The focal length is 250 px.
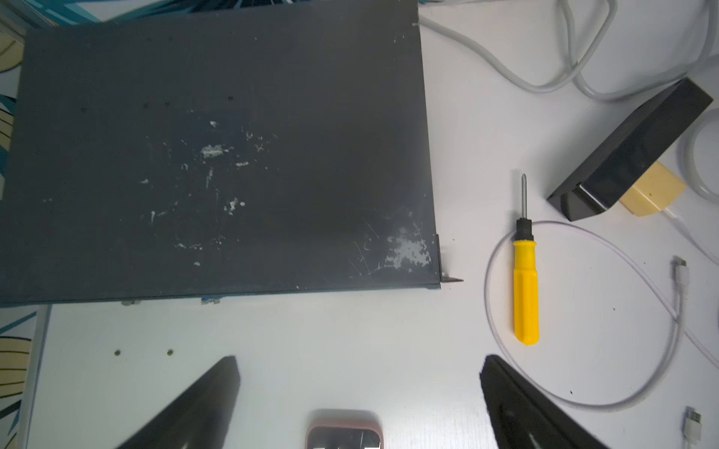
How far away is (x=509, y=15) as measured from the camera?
0.317m

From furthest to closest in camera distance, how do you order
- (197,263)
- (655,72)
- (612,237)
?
(655,72) → (612,237) → (197,263)

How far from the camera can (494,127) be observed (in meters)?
0.292

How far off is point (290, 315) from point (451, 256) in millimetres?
181

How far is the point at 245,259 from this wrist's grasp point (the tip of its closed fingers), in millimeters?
176

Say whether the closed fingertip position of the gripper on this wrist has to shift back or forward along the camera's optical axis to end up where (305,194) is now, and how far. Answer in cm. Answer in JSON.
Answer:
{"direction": "forward", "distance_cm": 14.4}

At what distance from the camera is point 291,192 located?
240 millimetres

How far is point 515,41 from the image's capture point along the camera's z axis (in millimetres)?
310

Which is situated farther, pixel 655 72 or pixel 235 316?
pixel 655 72

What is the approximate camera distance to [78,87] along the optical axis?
267 millimetres

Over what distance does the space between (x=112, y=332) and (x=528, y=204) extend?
47.3 cm

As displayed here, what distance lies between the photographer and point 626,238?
0.852 ft

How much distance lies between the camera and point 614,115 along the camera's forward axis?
0.286 meters

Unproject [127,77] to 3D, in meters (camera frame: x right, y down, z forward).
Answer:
(-0.245, -0.145, 0.266)

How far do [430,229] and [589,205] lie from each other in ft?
0.489

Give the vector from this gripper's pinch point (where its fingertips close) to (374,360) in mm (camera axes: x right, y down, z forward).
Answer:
(16, 80, 160)

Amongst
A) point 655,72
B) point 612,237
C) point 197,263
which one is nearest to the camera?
point 197,263

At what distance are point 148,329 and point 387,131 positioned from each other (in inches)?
12.61

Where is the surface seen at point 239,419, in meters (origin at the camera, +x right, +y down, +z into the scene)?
(-0.119, 0.185, 0.252)

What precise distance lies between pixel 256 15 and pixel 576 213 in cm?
38.2

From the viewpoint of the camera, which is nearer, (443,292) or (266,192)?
(266,192)

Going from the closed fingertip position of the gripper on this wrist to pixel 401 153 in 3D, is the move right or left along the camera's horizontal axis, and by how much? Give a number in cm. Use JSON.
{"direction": "right", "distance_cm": 4.1}

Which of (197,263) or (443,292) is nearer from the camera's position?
(197,263)

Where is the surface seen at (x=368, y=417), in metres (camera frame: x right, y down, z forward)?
(0.009, 0.178, 0.246)

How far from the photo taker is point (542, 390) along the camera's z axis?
23.9 centimetres

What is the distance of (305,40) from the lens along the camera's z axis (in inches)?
10.21

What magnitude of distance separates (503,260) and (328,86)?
0.807 ft
